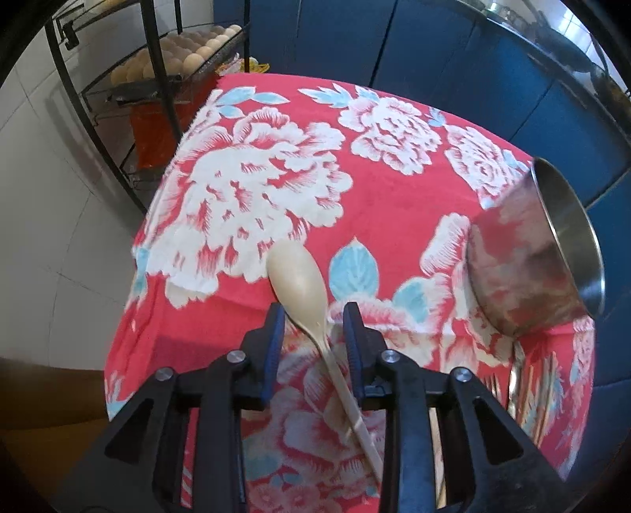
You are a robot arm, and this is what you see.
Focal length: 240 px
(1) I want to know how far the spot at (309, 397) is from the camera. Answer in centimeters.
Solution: About 11.2 cm
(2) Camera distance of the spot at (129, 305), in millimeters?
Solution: About 112 mm
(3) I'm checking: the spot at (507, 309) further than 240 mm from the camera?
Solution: No
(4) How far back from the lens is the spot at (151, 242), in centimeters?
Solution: About 13.2 cm
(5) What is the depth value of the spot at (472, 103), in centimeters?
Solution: About 76.0 cm
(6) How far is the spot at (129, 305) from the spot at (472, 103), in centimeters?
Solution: About 126.5 cm
